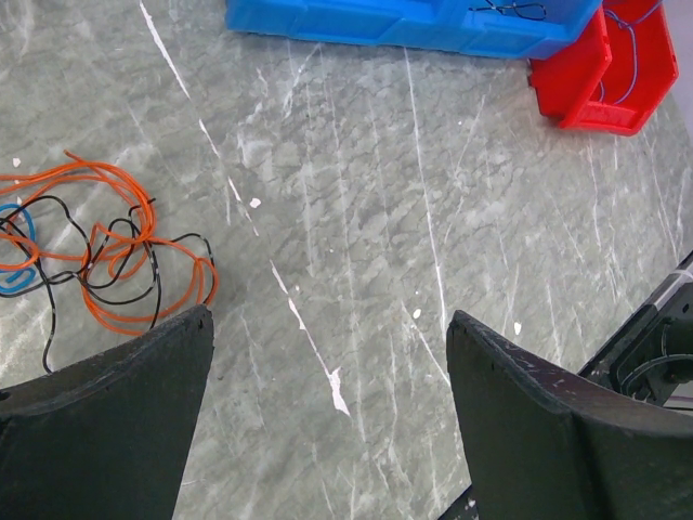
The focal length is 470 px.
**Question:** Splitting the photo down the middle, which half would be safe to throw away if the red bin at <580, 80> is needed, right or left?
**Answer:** left

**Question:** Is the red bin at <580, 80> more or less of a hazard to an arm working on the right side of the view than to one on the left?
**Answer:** more

